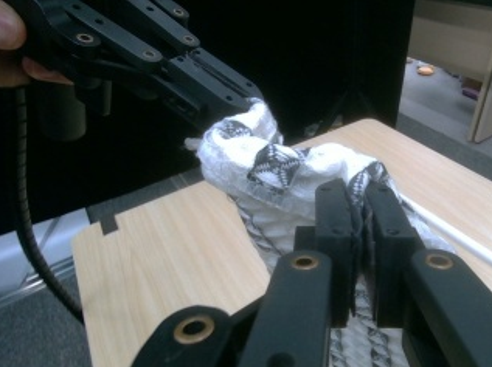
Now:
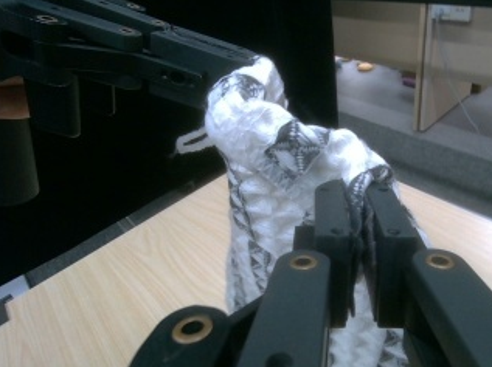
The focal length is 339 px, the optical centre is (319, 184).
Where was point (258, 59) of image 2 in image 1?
moved
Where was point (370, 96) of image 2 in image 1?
[427, 100]
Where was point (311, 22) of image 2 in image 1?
[390, 15]
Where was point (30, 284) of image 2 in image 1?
[90, 218]
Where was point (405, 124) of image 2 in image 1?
[460, 133]
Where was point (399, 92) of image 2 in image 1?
[458, 100]
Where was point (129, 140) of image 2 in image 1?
hidden
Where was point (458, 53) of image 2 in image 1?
out of view
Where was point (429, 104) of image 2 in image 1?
[489, 116]
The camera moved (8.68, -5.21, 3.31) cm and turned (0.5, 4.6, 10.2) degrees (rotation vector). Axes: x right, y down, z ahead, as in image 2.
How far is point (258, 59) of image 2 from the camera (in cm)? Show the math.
Same point in image 1: it moved, so can't triangulate
Depth by eye ≈ 13.5 cm
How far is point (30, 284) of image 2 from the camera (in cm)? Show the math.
Same point in image 1: (90, 218)
Lens distortion: small
Without the rotation = (90, 218) rotated by (-0.5, -4.6, -10.2) degrees = (59, 268)
Shift in x = 59 − 30 = 29 px
Pixels from centre = 59 − 319 = -260 px
Depth = (focal length × move right − pixels from centre × move ahead) ÷ shift = (339 × 8.68 − (-260) × 3.31) ÷ 29 = (2942.52 − (-860.6)) ÷ 29 = 3803.12 ÷ 29 = 131.1 cm
